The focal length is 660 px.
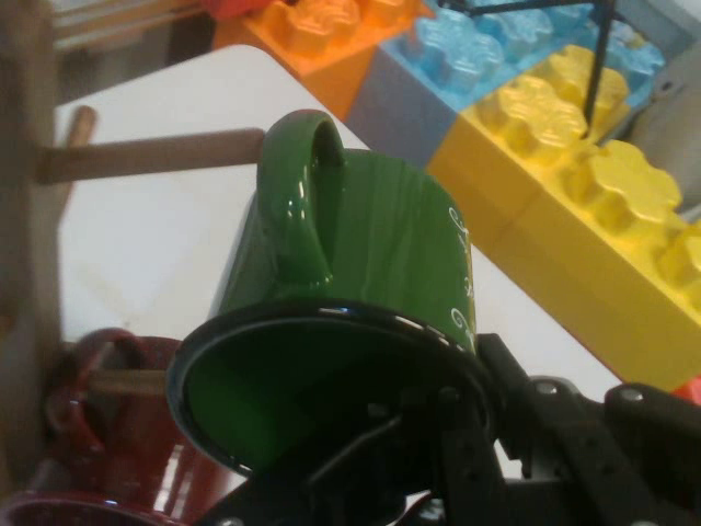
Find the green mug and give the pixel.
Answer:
(363, 252)

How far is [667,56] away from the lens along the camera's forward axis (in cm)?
113.0

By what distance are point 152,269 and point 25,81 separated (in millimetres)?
347

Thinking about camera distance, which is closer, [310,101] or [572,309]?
[310,101]

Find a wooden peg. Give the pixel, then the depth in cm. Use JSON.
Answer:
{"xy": [154, 155], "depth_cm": 17.0}

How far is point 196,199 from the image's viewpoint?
53.6 cm

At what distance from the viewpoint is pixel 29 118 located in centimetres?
15.8

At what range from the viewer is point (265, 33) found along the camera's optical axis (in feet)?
2.793

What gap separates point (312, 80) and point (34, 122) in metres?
0.733

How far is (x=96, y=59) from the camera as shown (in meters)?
0.861

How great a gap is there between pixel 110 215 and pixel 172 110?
0.131m

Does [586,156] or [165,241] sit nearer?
[165,241]

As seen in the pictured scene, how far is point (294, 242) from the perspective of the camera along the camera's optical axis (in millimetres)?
138

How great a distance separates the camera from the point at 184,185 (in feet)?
1.770

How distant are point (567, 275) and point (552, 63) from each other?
334 mm

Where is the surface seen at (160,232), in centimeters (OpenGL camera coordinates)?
(-14.5, 2.2, -50.6)

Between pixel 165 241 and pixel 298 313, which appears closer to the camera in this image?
pixel 298 313

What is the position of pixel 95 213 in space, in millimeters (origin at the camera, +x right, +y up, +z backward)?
(-190, 36, -495)

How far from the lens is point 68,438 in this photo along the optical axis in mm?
278
